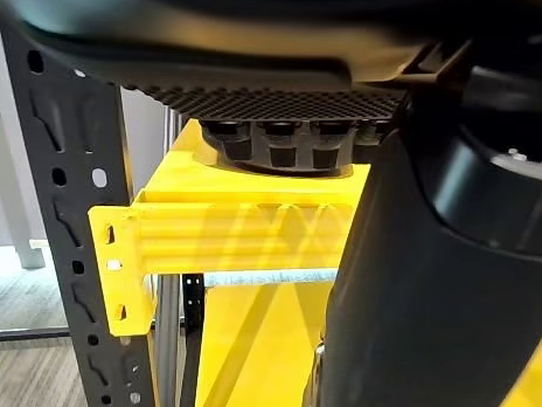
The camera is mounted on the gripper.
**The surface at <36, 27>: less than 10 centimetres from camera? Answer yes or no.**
yes

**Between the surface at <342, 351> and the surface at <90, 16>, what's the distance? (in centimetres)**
Close to 8.4 centimetres.

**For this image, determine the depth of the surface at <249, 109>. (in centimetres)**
The depth is 9.6 centimetres.

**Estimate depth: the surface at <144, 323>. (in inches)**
11.5 inches or so.

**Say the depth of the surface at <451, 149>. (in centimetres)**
The surface at <451, 149> sits about 5.9 centimetres away.

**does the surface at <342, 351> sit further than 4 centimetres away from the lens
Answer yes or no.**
yes

